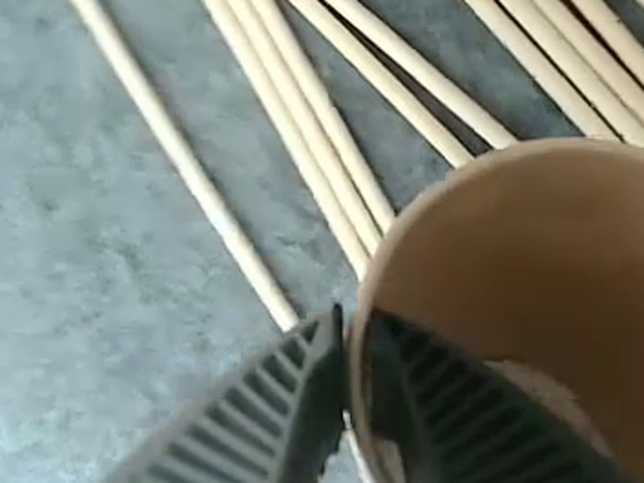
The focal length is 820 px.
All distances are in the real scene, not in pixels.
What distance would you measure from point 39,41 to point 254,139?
72 millimetres

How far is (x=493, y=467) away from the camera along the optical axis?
9.4 cm

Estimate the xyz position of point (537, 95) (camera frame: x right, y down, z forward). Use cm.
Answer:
(5.7, -3.9, 21.2)

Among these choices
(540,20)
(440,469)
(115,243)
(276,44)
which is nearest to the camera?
(440,469)

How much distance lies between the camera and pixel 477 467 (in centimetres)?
9.4

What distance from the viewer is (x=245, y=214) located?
0.799ft

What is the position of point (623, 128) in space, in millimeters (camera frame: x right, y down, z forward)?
(77, -29, 204)

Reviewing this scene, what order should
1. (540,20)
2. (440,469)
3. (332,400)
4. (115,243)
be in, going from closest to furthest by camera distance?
(440,469)
(332,400)
(540,20)
(115,243)

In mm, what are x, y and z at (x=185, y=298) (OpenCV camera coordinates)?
(-41, 17, 254)

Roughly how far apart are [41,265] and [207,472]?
18.6 cm

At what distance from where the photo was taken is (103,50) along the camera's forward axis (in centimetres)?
24.8

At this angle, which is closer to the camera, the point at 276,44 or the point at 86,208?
the point at 276,44

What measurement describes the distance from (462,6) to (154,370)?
0.468 ft

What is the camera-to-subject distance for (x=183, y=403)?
260mm

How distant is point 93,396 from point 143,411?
1.7 cm

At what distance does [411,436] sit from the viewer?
103mm

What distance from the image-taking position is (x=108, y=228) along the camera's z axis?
0.845 ft

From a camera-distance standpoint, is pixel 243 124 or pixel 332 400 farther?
pixel 243 124

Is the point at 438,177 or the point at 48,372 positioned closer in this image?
the point at 438,177

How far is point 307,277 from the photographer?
0.791 feet

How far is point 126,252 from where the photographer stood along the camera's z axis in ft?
0.844

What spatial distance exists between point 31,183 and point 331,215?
9.6cm

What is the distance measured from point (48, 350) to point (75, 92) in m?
0.081
